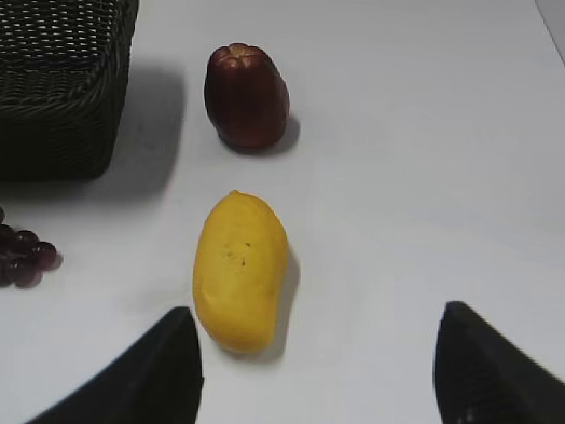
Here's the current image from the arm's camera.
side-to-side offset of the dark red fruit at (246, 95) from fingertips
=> It's 5.7 cm left.
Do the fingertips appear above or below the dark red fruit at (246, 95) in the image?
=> The fingertips appear below the dark red fruit at (246, 95) in the image.
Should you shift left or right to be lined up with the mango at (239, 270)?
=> Left!
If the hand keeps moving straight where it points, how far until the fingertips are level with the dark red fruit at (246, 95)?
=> Still 36.2 cm.
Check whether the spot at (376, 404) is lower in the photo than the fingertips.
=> Yes.
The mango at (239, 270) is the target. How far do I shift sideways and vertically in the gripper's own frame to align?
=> Go 5.0 cm left and 9.0 cm down.
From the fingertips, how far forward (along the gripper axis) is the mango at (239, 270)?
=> 21.1 cm along the approach axis.
